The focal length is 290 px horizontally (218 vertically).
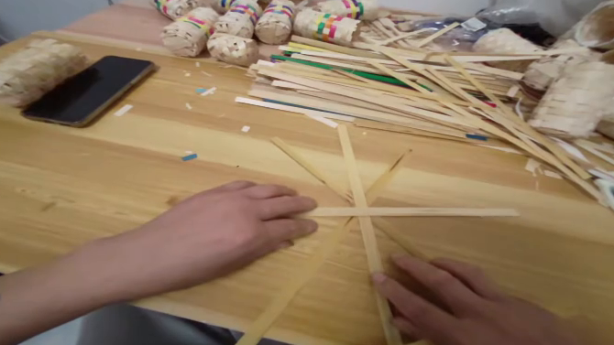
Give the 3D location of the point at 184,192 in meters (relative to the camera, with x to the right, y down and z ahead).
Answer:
(-0.120, 0.025, 0.290)

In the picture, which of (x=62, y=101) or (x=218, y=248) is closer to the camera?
(x=218, y=248)

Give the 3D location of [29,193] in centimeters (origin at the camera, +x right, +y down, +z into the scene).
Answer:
(-26.1, 2.5, 27.7)

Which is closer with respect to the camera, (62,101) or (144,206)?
(144,206)

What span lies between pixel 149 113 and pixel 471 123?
40.5 centimetres

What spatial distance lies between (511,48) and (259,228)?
51.6 cm

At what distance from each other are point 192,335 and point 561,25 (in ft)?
2.813

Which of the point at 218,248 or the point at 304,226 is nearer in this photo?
the point at 218,248

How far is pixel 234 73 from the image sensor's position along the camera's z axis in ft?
1.343

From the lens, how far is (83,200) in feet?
0.909

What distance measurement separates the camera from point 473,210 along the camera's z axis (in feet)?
1.009

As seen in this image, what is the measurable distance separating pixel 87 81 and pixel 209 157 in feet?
0.849

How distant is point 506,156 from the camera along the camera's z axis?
357 mm

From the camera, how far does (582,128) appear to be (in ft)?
1.081

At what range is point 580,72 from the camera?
31.6cm

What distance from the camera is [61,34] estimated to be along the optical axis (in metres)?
0.428

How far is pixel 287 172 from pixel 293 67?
0.215 metres

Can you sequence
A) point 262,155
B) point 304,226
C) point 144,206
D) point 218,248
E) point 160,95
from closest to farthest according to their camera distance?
1. point 218,248
2. point 304,226
3. point 144,206
4. point 262,155
5. point 160,95

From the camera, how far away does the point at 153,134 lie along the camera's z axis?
1.071ft

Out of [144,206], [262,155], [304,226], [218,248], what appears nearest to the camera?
[218,248]

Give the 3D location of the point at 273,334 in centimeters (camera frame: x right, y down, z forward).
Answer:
(-2.4, 15.2, 23.4)

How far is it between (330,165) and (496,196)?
0.182 meters

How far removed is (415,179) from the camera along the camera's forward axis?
1.059 feet
